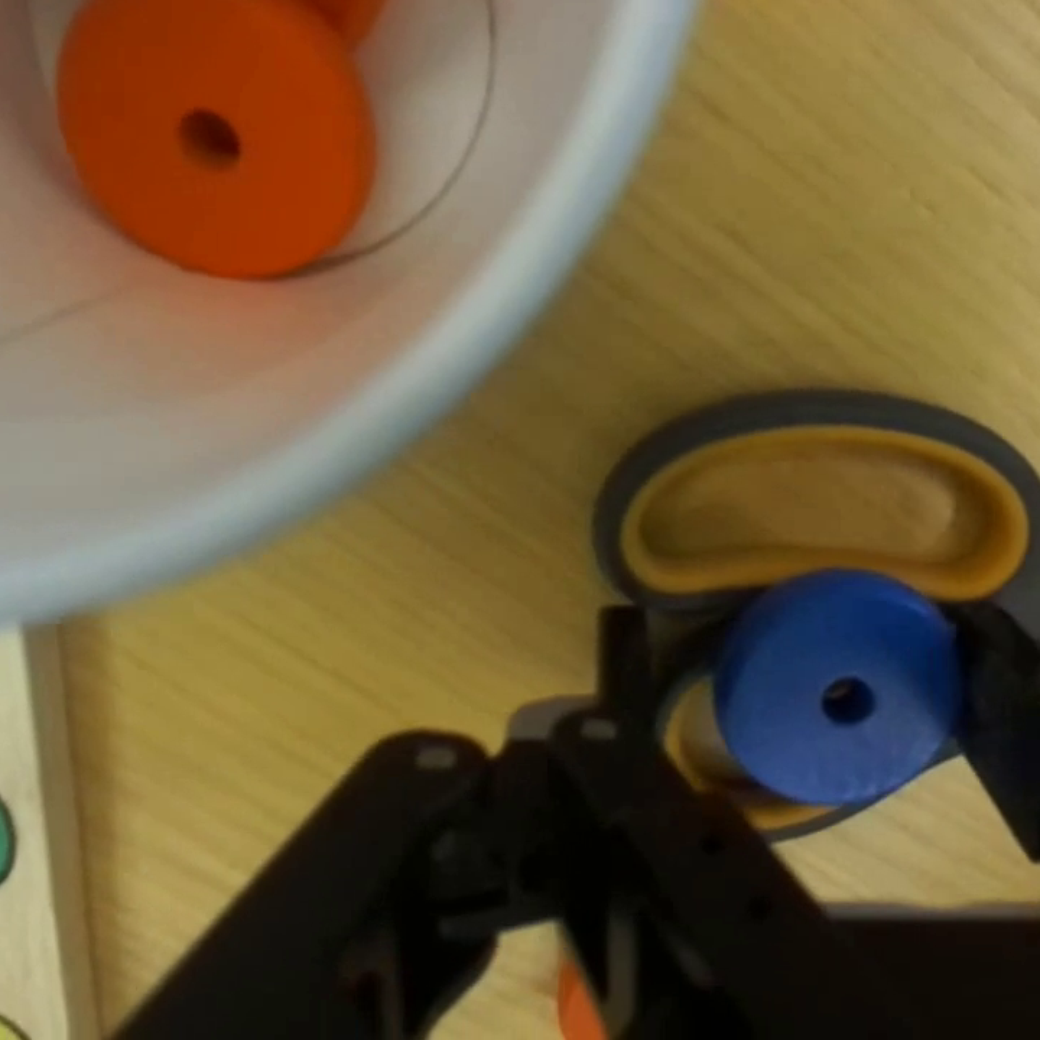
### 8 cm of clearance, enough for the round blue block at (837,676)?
yes

